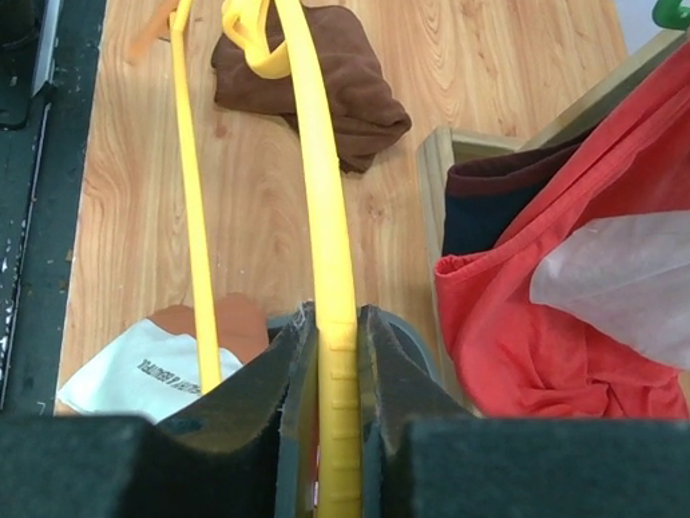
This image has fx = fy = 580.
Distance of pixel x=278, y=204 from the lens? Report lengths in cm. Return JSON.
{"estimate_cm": 55.9}

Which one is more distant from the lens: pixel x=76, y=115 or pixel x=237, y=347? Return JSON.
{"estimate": "pixel x=76, y=115"}

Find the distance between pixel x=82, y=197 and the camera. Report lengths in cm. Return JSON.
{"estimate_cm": 49.7}

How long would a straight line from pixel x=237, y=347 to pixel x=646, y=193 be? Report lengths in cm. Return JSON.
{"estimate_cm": 28.7}

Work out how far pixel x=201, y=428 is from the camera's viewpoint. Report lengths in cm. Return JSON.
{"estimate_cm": 7.4}

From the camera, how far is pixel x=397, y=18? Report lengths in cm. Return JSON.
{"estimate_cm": 69.6}

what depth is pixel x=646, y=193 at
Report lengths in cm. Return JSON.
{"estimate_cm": 33.6}

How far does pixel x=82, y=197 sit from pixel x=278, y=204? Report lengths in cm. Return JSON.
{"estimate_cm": 17.2}

